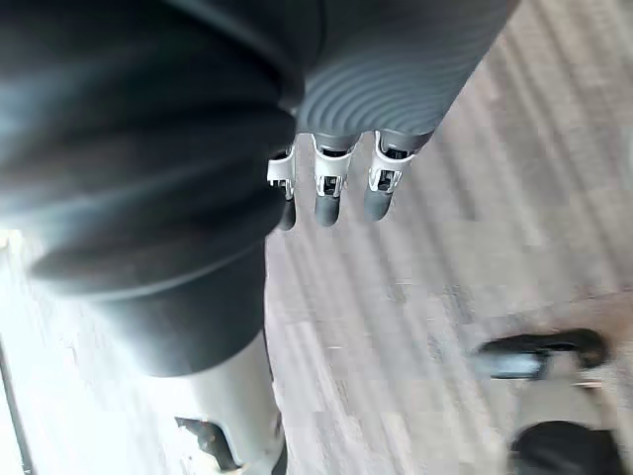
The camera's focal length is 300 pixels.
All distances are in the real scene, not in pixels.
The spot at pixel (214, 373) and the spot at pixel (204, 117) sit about 5.8 centimetres from each other.
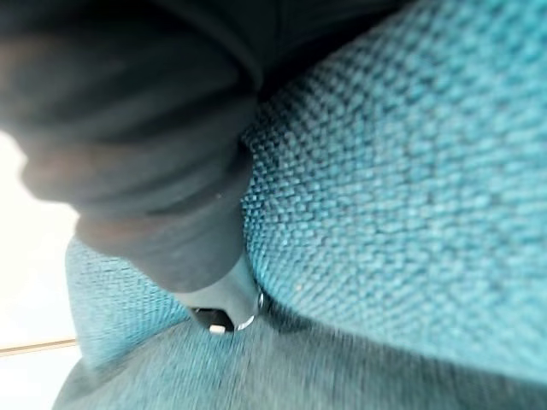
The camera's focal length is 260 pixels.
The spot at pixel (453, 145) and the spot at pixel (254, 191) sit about 5.7 centimetres from each other.
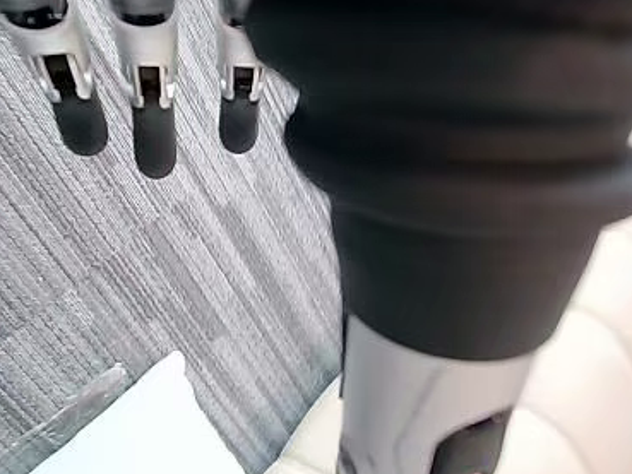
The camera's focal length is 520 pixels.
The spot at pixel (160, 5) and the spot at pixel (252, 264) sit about 63.5 centimetres from each other.
